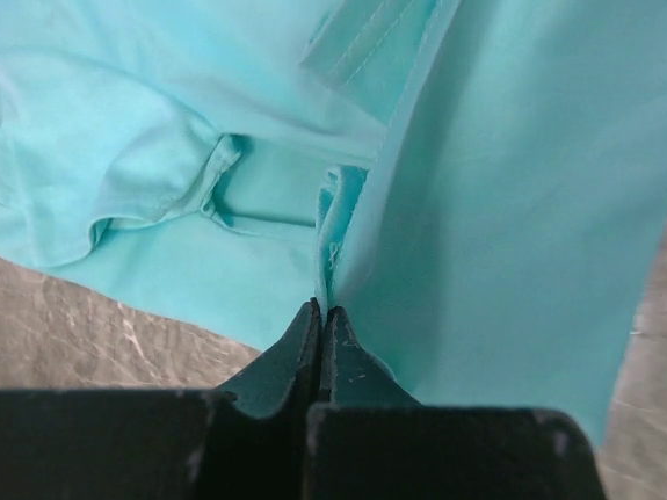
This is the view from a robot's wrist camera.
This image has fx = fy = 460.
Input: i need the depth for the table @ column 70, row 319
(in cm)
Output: about 31 centimetres
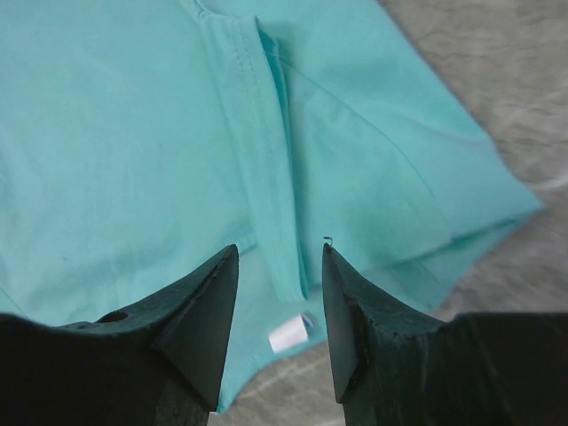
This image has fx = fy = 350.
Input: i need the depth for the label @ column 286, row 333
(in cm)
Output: about 23 centimetres
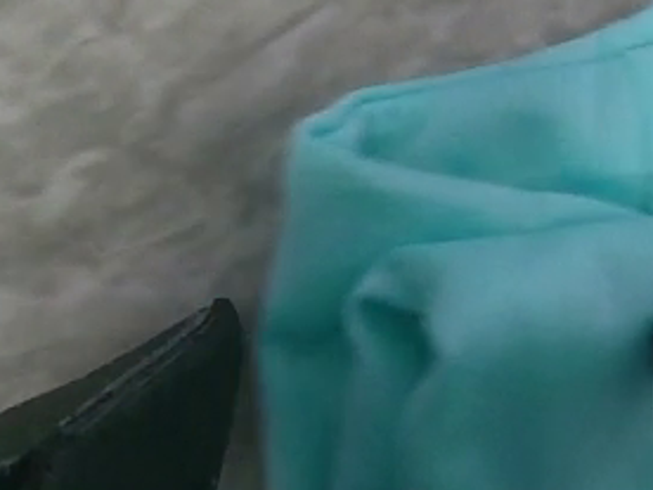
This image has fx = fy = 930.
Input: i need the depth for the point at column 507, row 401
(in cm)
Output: about 14 centimetres
